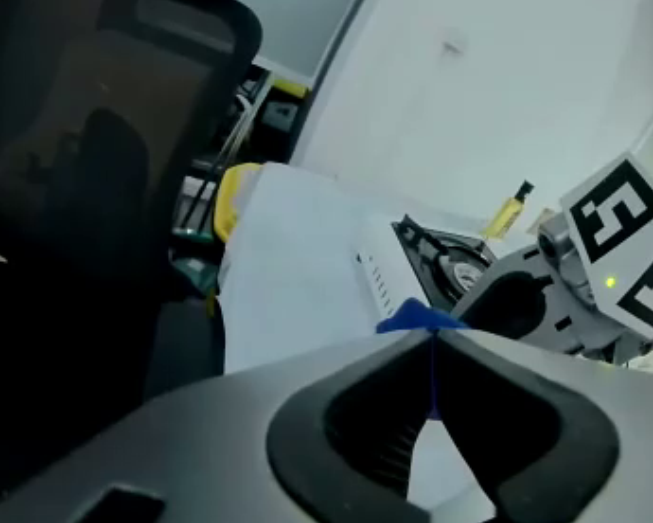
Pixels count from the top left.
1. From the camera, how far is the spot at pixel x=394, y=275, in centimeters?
35
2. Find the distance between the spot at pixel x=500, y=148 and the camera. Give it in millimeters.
1221
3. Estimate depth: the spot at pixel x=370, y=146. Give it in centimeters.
117
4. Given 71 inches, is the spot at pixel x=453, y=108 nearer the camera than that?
Yes
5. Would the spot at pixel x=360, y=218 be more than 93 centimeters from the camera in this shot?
No
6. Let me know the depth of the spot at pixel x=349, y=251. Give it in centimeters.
49
